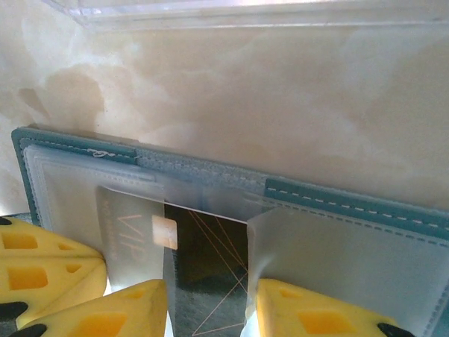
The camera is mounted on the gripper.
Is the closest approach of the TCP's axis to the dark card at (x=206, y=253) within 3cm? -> yes
